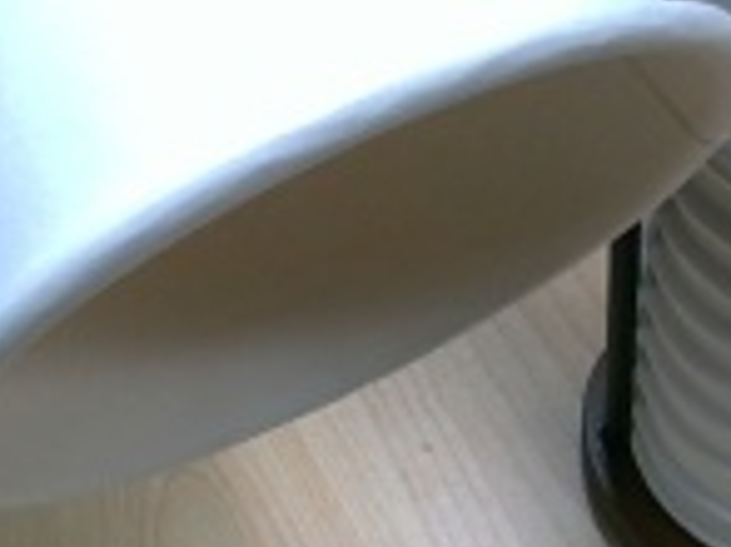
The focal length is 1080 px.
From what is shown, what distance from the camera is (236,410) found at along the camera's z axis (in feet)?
0.430

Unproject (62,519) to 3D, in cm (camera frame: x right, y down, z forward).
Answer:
(-8.3, 6.7, 28.7)

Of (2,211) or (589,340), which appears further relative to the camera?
(589,340)

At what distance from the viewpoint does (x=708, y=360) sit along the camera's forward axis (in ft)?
0.734

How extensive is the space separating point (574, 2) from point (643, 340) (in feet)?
0.593

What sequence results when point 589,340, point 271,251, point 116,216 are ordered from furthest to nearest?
1. point 589,340
2. point 271,251
3. point 116,216

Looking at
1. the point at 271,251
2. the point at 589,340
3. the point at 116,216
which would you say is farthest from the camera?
the point at 589,340

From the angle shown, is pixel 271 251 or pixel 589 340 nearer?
pixel 271 251

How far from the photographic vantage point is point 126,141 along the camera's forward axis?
0.071 meters

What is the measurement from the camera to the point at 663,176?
116mm

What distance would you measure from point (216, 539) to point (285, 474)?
0.026m

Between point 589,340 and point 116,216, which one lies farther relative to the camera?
point 589,340

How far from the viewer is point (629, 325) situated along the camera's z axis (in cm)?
25.0

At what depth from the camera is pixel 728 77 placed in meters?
0.096

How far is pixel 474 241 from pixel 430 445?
173 mm

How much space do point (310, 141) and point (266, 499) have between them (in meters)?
0.231

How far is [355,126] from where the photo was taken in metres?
0.069

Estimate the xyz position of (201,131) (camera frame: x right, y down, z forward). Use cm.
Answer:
(-1.1, -0.9, 7.0)

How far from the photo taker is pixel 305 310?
13.6 centimetres

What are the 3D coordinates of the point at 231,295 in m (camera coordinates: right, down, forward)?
(-0.017, 0.003, 0.133)

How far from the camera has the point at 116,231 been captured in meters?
0.069

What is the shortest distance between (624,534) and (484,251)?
158 mm

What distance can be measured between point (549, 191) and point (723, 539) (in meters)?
0.152
